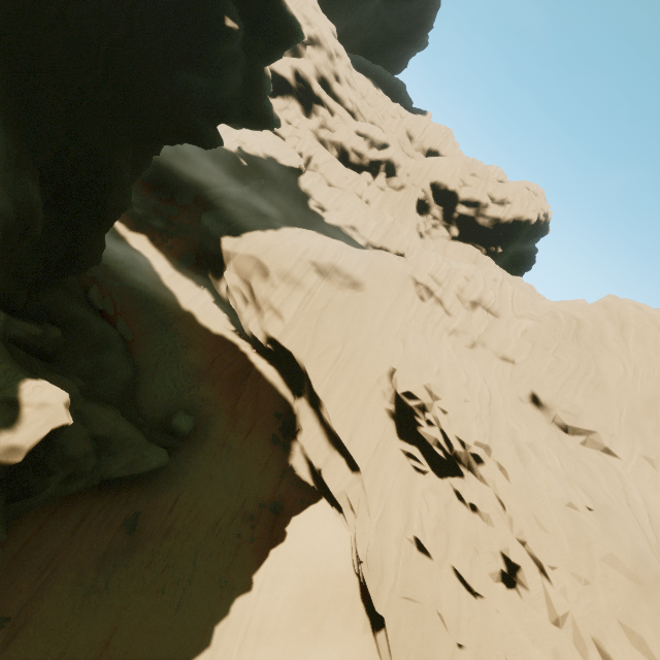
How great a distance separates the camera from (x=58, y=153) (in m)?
11.4

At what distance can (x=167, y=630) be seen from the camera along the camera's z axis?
13453mm

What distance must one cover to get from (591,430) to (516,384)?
4.67 meters

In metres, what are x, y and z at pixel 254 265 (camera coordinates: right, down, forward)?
(-5.79, -4.93, 25.22)

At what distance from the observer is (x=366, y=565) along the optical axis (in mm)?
15867

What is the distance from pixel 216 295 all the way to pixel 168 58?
1781cm

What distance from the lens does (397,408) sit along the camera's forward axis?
20.5 m

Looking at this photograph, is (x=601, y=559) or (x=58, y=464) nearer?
(x=58, y=464)

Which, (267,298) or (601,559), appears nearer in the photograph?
(601,559)

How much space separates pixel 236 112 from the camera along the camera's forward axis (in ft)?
50.9

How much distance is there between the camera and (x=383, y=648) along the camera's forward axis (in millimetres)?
14680

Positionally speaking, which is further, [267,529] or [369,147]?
[369,147]

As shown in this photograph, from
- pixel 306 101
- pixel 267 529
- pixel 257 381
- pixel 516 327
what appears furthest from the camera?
pixel 306 101

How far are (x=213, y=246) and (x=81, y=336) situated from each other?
538 inches

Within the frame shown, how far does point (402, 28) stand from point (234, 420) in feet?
248

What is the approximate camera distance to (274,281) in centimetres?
2450

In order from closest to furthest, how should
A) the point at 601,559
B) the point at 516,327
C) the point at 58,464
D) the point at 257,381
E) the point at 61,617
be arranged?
the point at 58,464 → the point at 61,617 → the point at 601,559 → the point at 257,381 → the point at 516,327

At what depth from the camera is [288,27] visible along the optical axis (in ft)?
46.3

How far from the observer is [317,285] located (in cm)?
2500

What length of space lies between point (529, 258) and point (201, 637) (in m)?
54.6

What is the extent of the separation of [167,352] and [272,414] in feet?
26.4

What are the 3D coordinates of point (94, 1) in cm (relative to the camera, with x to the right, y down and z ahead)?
(-757, -1055, 1060)

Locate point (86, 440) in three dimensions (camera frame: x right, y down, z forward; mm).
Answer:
(-9481, 4309, 12828)
